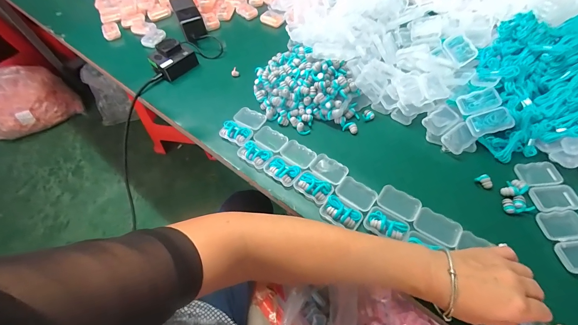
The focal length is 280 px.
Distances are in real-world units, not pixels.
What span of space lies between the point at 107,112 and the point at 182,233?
66.25 inches

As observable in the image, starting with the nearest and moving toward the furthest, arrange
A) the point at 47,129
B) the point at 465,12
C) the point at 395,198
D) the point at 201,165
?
the point at 395,198, the point at 465,12, the point at 201,165, the point at 47,129

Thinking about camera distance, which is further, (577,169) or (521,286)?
(577,169)

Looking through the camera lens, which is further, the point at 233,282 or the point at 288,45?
the point at 288,45

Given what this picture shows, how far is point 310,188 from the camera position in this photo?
407 millimetres

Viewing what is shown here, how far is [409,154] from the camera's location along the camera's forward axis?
1.514 ft

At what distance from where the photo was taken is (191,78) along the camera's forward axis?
57.9cm

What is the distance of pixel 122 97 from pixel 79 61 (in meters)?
0.412

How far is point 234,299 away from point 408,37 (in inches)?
25.53

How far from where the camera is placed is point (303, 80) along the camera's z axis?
0.470 metres

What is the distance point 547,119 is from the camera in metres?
0.411

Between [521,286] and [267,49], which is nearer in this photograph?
[521,286]

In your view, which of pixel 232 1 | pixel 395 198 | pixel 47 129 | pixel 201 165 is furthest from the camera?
pixel 47 129

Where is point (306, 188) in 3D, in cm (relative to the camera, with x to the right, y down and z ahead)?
(2.6, 3.8, 40.7)

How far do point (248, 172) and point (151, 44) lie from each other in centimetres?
45.0

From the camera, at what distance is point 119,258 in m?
0.204

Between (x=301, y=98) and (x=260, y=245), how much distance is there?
0.965 feet

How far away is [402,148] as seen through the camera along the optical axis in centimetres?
46.7

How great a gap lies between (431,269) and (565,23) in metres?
0.489

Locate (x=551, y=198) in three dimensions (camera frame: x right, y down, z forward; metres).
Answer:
(0.363, 0.050, 0.381)

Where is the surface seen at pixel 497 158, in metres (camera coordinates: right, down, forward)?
(0.323, -0.006, 0.425)

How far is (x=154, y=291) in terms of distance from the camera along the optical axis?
0.215 m

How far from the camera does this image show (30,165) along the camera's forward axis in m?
1.460
